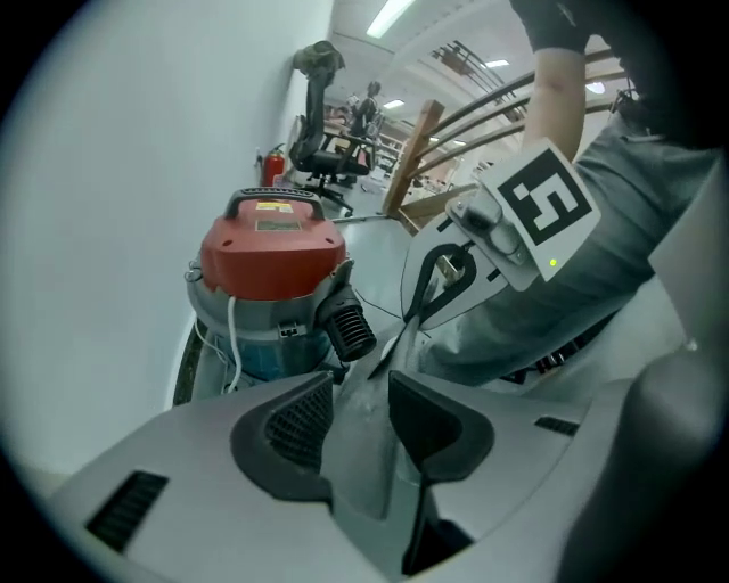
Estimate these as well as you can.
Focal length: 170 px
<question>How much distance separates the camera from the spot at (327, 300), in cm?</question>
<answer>22.0</answer>
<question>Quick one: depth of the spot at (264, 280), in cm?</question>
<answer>18.8</answer>
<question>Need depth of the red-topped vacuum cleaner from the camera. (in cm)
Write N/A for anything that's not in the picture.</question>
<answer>18.4</answer>
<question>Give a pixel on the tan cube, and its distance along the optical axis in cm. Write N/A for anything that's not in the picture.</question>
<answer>N/A</answer>
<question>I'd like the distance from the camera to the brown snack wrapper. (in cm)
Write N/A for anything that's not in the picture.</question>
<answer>N/A</answer>
